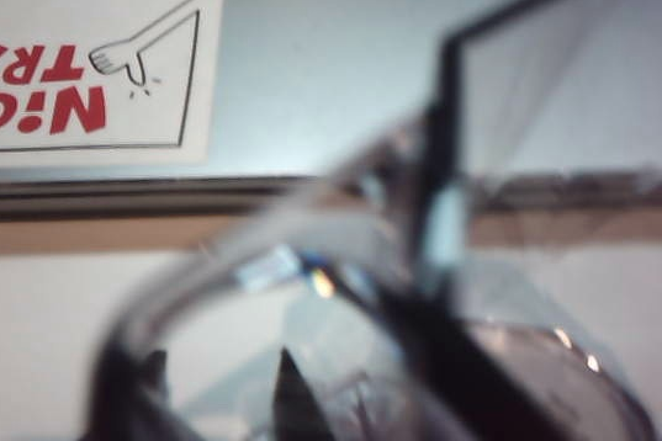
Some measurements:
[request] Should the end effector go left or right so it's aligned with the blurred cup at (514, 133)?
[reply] Right.
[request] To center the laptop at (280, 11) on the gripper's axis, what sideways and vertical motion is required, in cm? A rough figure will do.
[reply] 1 cm right; 3 cm up.
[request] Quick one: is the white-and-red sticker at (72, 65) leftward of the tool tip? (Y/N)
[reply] Y.
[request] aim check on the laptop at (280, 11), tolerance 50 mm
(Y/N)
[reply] Y.
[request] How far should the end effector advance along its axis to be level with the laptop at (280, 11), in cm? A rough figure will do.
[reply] 12 cm.
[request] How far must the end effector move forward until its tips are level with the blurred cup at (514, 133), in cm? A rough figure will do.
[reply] 7 cm.
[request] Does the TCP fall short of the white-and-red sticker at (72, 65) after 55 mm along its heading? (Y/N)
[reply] Y.
